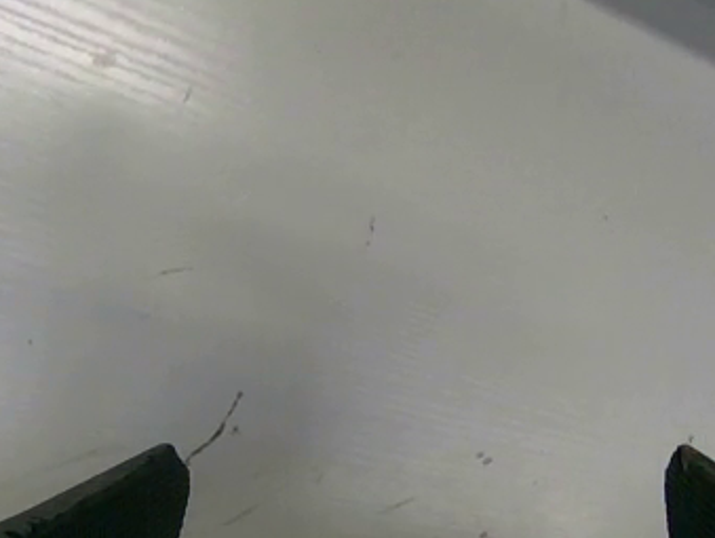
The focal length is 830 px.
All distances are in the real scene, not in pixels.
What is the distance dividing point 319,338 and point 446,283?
5.9 centimetres

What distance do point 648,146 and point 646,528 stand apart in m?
0.20

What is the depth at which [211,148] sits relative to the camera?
1.047 feet

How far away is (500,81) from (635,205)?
3.44 inches

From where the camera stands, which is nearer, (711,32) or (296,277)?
(296,277)

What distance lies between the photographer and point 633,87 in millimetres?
363

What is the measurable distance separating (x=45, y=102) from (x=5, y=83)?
0.01 m

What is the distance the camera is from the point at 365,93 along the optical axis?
13.04 inches

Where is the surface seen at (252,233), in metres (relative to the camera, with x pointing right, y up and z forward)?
(-0.040, 0.013, 0.328)

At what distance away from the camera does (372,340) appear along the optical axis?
34.9 cm

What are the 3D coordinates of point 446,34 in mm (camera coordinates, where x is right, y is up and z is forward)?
(35, 92, 336)

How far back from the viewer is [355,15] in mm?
325

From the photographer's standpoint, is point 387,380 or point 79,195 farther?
point 387,380

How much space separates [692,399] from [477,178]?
16.7cm

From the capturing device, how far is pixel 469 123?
34.5 cm

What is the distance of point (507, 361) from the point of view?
0.37 meters

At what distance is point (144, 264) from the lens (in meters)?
0.32

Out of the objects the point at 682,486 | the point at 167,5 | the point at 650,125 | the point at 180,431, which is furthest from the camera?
the point at 650,125

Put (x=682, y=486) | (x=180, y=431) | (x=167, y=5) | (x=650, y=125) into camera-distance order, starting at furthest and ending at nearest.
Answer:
(x=650, y=125), (x=180, y=431), (x=167, y=5), (x=682, y=486)

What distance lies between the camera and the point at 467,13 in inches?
13.27

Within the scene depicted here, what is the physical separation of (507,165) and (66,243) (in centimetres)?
17.5

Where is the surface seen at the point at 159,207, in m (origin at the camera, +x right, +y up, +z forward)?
(-0.072, 0.022, 0.317)

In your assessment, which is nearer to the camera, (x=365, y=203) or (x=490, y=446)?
(x=365, y=203)
